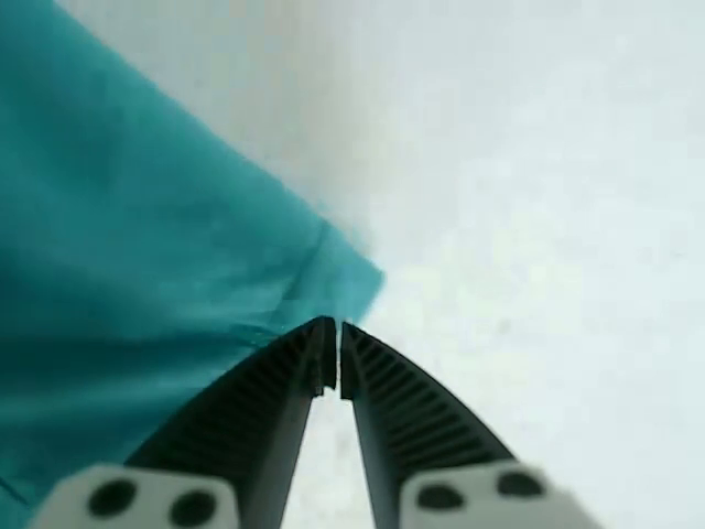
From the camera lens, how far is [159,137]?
0.143 meters

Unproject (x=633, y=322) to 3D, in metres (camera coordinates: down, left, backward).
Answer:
(0.021, -0.097, -0.179)

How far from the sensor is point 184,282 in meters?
0.146

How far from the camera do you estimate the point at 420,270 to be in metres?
0.165

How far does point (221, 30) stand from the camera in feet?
0.461

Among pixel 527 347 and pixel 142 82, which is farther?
pixel 527 347

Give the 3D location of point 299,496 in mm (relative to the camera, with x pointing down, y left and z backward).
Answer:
(82, 22, -177)

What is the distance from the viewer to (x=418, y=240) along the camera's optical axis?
0.162 meters

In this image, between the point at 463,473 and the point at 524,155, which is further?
the point at 524,155

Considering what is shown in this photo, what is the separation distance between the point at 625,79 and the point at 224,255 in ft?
0.450

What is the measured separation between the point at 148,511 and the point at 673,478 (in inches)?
8.08

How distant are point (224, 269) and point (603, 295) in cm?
12.9

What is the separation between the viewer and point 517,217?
0.541ft

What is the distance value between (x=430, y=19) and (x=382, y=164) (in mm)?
44

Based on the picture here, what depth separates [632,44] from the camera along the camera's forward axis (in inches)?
6.15

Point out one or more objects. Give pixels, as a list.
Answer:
- teal shirt (110, 244)

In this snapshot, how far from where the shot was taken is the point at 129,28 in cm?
13.8

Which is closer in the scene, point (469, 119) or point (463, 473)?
point (463, 473)
